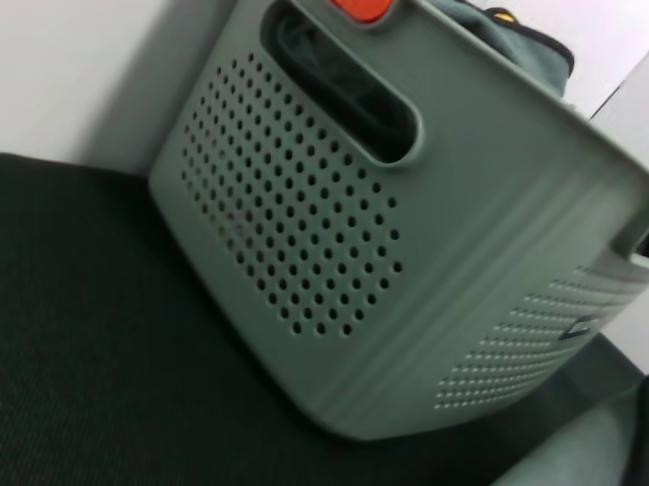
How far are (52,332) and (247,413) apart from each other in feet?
0.31

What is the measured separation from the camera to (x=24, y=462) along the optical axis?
0.21 metres

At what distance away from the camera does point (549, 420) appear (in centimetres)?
49.6

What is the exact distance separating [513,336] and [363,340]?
0.270 feet

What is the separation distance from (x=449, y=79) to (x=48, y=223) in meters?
0.21

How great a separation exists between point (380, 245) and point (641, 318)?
650 mm

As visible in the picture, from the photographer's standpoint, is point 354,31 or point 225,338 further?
point 225,338

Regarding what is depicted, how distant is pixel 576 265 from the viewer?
28.5 cm

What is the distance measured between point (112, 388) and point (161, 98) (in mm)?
205

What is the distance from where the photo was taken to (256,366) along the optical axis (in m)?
0.32

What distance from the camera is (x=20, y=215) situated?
309 millimetres

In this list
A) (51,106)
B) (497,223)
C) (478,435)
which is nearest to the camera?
(497,223)

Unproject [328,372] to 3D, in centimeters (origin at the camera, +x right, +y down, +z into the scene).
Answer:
(0.5, 6.0, 29.4)

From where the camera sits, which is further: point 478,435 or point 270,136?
point 478,435

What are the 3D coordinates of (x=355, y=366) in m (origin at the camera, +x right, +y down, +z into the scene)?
(0.017, 0.056, 0.287)

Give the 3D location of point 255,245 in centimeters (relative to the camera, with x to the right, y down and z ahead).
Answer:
(-3.2, 0.0, 31.7)

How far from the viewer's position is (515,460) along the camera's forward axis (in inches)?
16.23

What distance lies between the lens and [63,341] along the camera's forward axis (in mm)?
259

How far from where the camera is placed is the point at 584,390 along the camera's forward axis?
23.89 inches

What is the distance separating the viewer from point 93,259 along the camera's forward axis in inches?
12.36

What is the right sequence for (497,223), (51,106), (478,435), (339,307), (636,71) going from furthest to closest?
(636,71) > (478,435) > (51,106) > (339,307) > (497,223)

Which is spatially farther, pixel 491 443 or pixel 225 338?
pixel 491 443

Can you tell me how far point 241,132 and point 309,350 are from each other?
12.1 cm
